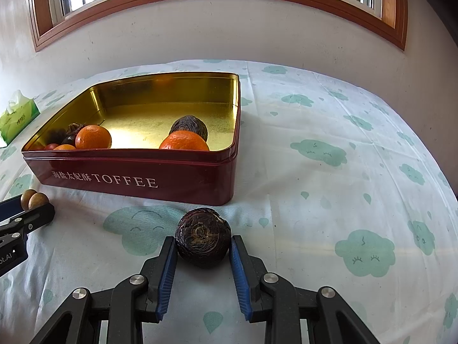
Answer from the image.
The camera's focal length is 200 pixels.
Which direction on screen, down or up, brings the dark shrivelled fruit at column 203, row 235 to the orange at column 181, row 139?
up
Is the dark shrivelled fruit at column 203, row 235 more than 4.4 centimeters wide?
Nope
